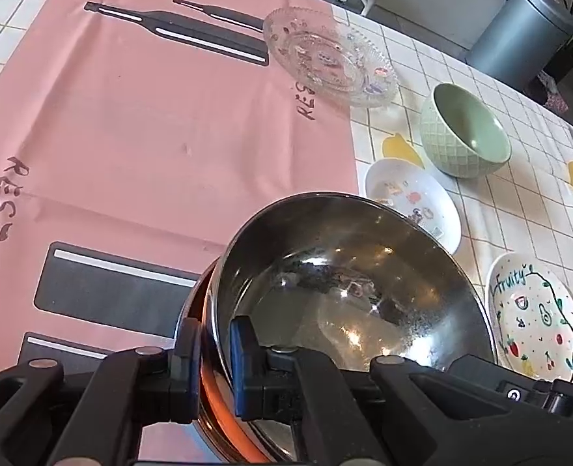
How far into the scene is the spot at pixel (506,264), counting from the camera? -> Approx. 0.390 metres.
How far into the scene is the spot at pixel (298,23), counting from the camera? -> Approx. 0.464 metres.
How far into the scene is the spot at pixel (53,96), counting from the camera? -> Approx. 0.302 metres.
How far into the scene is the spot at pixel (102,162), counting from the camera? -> Approx. 0.292 metres.
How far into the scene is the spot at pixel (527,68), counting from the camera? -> Approx. 1.410 metres.
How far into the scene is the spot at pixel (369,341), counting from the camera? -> Approx. 0.209 metres.
